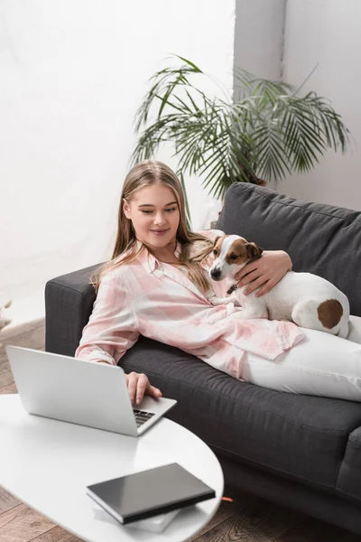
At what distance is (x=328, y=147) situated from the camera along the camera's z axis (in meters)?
3.90

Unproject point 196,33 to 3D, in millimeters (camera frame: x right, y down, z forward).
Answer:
(82, -1235, 3775)

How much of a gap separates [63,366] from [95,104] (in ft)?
7.96

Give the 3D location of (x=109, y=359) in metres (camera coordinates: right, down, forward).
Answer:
(-0.19, 0.23, 1.92)

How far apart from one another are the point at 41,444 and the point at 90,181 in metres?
2.40

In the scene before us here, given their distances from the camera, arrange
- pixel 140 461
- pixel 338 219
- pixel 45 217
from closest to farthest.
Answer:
1. pixel 140 461
2. pixel 338 219
3. pixel 45 217

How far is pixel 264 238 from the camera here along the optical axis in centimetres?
234

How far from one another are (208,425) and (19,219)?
184cm

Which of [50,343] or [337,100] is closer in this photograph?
[50,343]

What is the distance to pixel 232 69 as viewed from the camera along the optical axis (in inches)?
146

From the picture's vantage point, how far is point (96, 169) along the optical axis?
3.73m

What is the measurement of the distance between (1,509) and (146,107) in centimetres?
198

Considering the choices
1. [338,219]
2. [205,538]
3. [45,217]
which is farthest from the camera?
[45,217]

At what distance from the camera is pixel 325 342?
6.24 ft

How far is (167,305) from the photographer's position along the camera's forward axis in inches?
83.0

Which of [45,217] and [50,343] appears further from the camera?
[45,217]

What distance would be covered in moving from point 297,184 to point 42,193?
4.89ft

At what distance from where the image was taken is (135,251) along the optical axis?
221cm

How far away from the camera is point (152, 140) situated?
3.36 meters

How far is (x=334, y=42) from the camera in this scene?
149 inches

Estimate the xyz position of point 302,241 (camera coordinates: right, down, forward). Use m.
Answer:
(0.39, -0.09, 2.29)

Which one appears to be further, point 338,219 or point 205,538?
point 338,219

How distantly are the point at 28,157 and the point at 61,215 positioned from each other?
35cm
